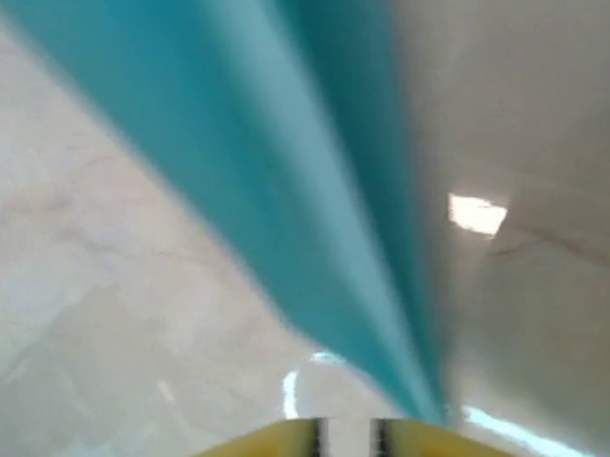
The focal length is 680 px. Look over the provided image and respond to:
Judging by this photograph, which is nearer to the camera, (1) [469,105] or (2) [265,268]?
(1) [469,105]

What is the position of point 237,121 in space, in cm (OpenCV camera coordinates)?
(-1.1, -1.8, 11.1)

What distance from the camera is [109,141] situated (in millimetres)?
148

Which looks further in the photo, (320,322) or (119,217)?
(119,217)

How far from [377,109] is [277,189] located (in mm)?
27

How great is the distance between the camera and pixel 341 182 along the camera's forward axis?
3.97 inches

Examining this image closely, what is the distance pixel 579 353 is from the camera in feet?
0.284

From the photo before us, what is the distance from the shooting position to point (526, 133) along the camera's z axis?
7.9cm

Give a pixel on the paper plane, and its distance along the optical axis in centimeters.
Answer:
[263, 76], 10.2 centimeters

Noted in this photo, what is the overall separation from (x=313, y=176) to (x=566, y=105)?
42 millimetres

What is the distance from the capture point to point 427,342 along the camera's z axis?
0.105m

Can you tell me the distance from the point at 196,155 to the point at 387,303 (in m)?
0.045

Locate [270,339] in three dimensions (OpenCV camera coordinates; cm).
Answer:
(-0.7, 2.2, 13.6)

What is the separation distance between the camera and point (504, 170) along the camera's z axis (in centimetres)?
8.3

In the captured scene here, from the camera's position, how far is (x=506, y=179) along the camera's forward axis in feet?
0.274

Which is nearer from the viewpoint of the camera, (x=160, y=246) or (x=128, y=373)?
(x=160, y=246)

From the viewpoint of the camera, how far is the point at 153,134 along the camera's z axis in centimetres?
13.2
